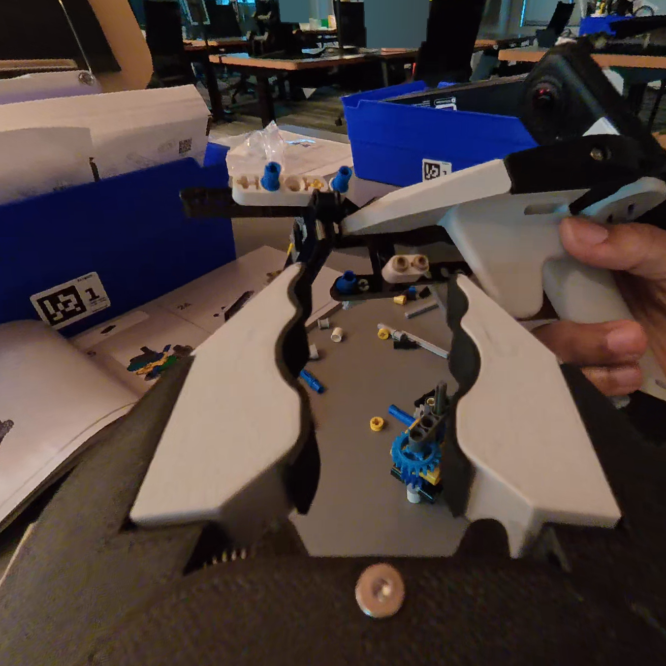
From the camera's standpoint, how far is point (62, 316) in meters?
0.30

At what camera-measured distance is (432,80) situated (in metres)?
2.24

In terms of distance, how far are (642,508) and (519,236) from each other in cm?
11.4

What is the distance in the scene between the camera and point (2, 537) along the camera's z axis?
206 millimetres

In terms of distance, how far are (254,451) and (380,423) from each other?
160mm

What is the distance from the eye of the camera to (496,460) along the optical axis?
0.224 ft

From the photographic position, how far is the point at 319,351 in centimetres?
28.5

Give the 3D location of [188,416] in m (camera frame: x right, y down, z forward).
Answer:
(-0.026, 0.016, 0.083)

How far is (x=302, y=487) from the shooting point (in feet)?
0.25

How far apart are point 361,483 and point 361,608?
160 millimetres

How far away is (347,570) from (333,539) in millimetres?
145

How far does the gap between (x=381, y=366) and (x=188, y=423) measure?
0.639 ft

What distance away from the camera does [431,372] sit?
0.26 metres

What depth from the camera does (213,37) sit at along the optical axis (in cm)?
408.0

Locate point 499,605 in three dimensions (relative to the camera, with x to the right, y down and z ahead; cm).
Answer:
(2.0, 3.3, 4.8)

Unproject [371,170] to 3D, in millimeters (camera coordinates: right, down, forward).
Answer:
(57, -222, 548)

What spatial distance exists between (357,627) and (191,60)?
15.215 ft

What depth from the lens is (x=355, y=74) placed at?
8.188 feet
